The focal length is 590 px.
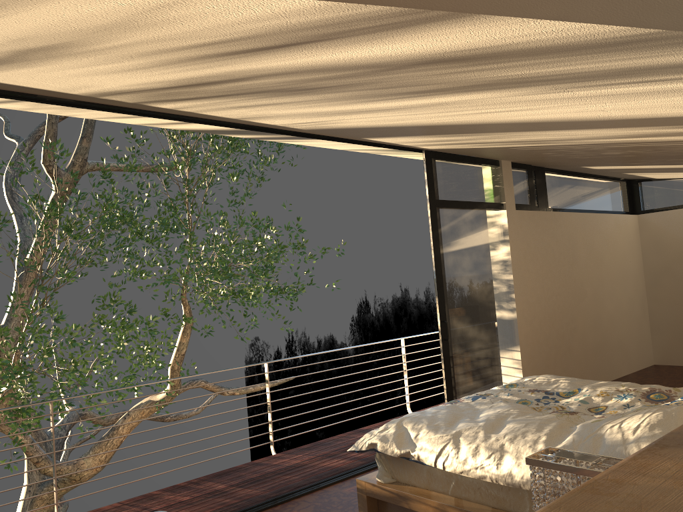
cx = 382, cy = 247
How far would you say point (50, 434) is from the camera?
11109 millimetres

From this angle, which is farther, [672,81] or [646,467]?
[672,81]

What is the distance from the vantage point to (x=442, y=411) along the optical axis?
11.2 ft

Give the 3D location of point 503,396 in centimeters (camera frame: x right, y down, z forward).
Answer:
(76, 93, 369)

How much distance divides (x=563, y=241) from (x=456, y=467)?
4.11 meters

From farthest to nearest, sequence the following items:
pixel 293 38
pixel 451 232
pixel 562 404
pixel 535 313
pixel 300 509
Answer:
pixel 535 313 → pixel 451 232 → pixel 300 509 → pixel 562 404 → pixel 293 38

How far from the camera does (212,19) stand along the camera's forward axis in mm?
1803

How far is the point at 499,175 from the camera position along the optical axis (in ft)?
19.1

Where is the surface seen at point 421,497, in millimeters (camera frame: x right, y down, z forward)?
(193, 1266, 2985)

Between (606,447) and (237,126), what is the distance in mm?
2917

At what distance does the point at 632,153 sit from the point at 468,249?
161 centimetres

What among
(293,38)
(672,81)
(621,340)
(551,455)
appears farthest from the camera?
(621,340)

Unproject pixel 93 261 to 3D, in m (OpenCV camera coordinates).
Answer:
(-3.70, 0.18, 7.53)

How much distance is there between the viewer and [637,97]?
9.03ft

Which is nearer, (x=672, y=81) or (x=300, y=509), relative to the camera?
(x=672, y=81)

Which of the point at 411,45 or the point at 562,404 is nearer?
the point at 411,45

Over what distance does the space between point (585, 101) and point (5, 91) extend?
2897 mm

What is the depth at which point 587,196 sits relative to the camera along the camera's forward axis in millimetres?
7135

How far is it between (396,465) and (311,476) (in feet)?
4.27

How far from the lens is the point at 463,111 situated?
3245mm

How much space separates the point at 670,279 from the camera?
7.54 metres

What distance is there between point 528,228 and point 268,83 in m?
3.95

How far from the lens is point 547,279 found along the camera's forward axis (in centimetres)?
618
